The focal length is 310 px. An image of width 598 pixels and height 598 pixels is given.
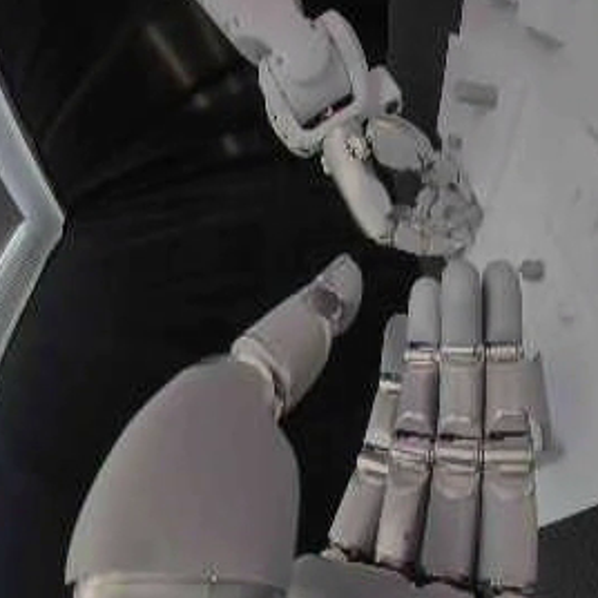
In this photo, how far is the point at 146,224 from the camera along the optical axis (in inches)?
49.77

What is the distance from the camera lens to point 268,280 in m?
1.008

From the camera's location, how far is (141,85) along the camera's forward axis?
3.622 ft

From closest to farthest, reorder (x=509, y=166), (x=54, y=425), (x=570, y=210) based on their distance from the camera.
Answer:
(x=570, y=210) < (x=509, y=166) < (x=54, y=425)

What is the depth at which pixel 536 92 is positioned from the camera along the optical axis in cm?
16.5

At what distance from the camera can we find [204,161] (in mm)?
1397

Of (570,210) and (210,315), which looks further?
(210,315)

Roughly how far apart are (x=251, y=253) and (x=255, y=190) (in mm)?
351

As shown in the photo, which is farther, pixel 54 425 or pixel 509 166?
pixel 54 425

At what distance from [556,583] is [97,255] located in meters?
1.526

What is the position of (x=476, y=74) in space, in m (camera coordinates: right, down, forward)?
(0.156, -0.174, 0.232)

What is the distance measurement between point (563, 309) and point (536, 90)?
0.127 m

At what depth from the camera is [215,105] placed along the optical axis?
1241mm

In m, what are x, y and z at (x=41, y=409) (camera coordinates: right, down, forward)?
(-0.839, 0.233, 0.750)

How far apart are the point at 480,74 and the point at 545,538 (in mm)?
322

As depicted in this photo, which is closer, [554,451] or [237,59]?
[554,451]

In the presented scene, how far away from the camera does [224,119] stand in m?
1.287

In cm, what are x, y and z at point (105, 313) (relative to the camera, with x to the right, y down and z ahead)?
(-68.7, 1.2, 97.2)

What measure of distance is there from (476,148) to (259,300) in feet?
2.503

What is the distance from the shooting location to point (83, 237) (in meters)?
1.256

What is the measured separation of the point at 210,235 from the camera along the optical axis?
1.176 meters

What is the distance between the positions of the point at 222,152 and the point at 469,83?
1.343 m

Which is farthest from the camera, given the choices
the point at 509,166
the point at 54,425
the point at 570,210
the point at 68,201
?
the point at 68,201
